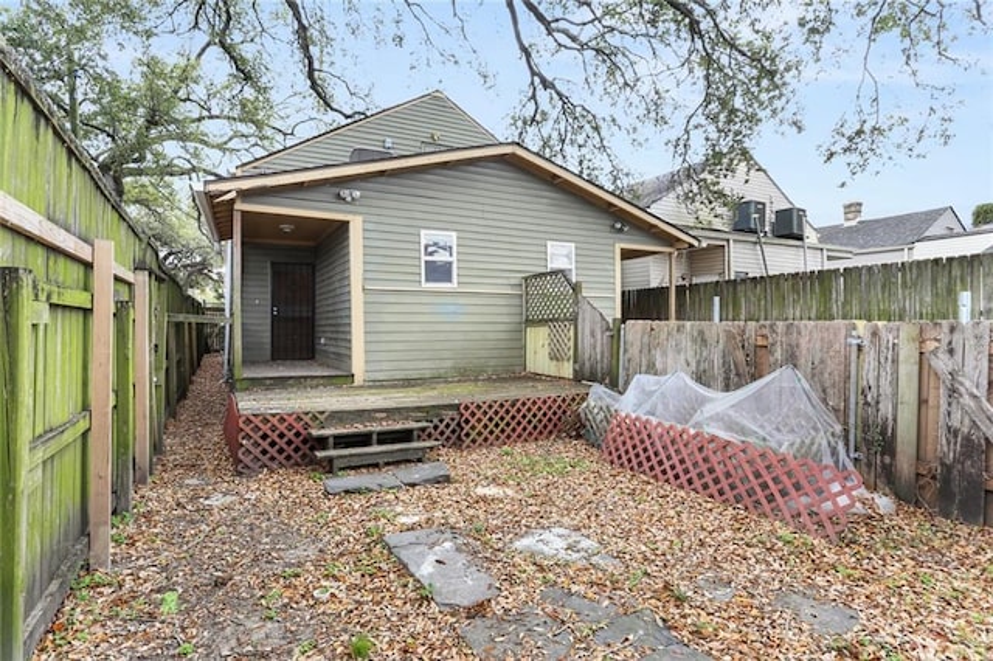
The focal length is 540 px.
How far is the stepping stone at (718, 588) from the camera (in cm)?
297.9
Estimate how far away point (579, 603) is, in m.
2.785
